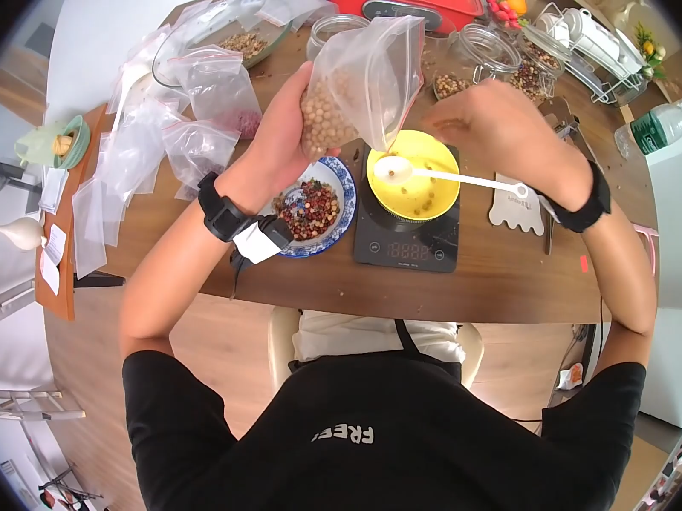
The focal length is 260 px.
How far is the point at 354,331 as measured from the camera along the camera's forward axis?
46.3 cm

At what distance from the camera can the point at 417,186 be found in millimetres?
340

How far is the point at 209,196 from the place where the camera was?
21.7 centimetres

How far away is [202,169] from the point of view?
291 mm

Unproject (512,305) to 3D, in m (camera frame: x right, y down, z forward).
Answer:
(0.275, 0.078, 0.350)

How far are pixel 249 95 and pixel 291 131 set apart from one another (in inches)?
6.12

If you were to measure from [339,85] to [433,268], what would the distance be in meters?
0.260

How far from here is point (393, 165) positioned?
337 millimetres

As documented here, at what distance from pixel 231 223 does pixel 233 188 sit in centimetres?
3.3

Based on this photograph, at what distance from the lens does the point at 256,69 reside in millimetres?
365

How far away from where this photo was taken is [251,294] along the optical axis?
1.199 feet

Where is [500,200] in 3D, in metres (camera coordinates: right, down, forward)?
(0.252, -0.088, 0.355)

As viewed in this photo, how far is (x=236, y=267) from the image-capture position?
264 millimetres

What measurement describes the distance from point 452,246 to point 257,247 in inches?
9.85

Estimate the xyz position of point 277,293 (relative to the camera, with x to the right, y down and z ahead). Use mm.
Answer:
(-90, 55, 363)

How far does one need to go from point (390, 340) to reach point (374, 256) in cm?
18.9

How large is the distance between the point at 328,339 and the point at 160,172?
0.424 metres

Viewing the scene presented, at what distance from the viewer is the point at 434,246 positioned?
0.338m
